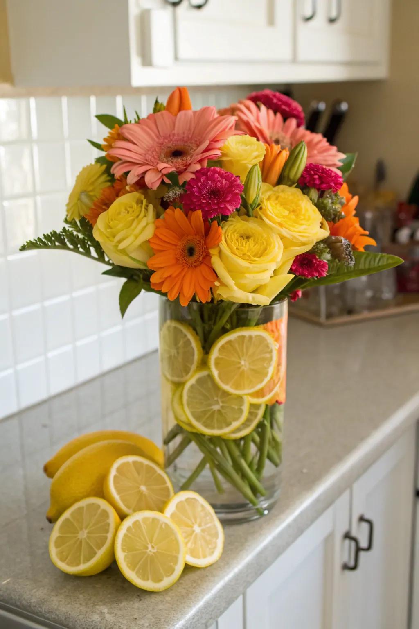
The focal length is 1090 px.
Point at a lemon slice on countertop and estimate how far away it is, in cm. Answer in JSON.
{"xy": [150, 550], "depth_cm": 100.0}
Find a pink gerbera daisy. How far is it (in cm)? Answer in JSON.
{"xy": [170, 145], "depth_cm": 99.3}
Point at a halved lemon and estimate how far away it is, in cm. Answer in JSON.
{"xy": [197, 528], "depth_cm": 104.0}
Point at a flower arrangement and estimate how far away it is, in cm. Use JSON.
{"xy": [219, 257], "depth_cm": 95.4}
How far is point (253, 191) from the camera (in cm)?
96.7
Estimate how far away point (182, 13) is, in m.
1.251
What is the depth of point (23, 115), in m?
1.376
